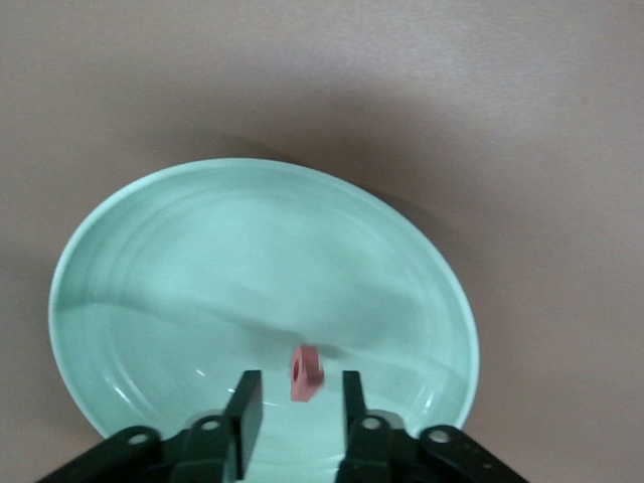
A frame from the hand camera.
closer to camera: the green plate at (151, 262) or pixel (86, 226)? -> Pixel (86, 226).
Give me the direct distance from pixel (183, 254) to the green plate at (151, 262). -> ~16 millimetres.
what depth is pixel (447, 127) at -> ~158 millimetres.
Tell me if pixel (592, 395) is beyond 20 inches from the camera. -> No.
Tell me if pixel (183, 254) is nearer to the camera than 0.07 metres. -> No.
